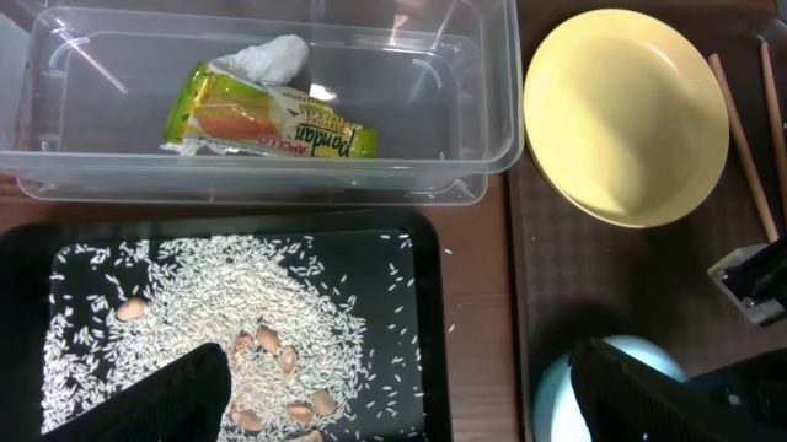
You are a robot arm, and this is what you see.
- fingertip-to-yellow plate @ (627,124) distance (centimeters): 34.0
